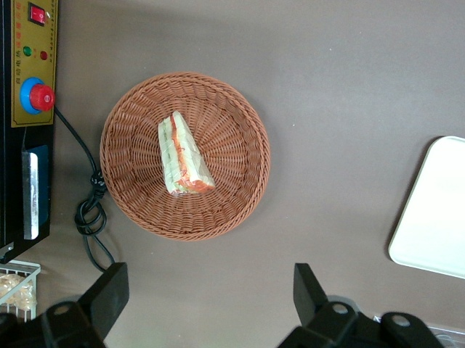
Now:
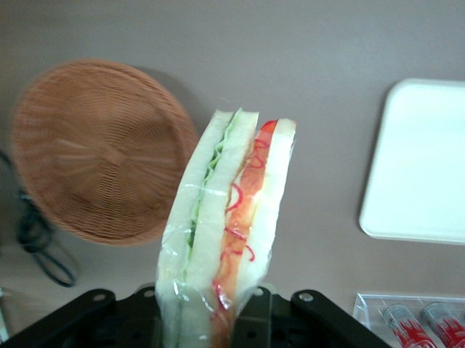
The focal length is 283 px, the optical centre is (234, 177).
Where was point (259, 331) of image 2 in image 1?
on the gripper
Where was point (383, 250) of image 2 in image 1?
[404, 279]
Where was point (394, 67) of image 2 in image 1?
[439, 123]
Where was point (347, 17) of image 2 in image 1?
[408, 78]
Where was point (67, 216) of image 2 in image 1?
[133, 205]
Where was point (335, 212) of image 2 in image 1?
[368, 238]
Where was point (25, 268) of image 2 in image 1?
[69, 249]
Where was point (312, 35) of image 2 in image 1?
[377, 87]
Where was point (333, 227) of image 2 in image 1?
[364, 251]
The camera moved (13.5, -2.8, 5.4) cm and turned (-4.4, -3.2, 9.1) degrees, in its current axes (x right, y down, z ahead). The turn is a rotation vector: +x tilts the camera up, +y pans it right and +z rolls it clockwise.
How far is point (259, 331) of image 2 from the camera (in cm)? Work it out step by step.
In image 1: it moves with the camera, so can't triangulate
Depth ≈ 8.6 cm
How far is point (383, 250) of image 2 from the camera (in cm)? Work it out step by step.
In image 1: (404, 279)
Lens distortion: small
Without the rotation = (404, 279) rotated by (4.4, 3.2, -9.1) degrees = (435, 229)
Shift in x = 435 − 383 = 52 px
Pixels from centre = 435 − 234 = 201 px
Depth = (focal length × move right − pixels from centre × move ahead) / shift = (283 × 13.5 − 201 × 5.4) / 52 = (3820.5 − 1085.4) / 52 = 2735.1 / 52 = 52.6 cm
